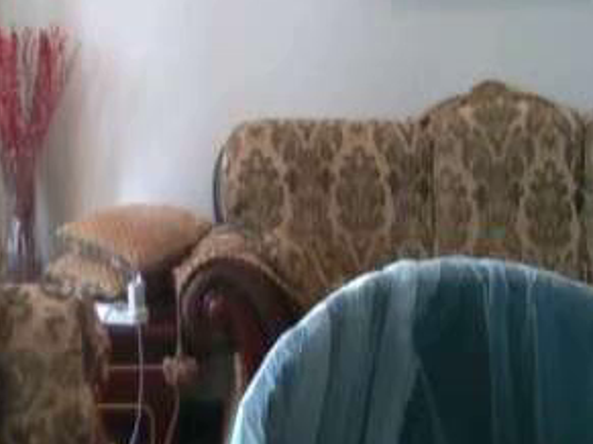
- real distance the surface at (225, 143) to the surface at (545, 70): 127 cm
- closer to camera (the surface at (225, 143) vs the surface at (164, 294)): The surface at (164, 294)
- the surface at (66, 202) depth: 270 cm
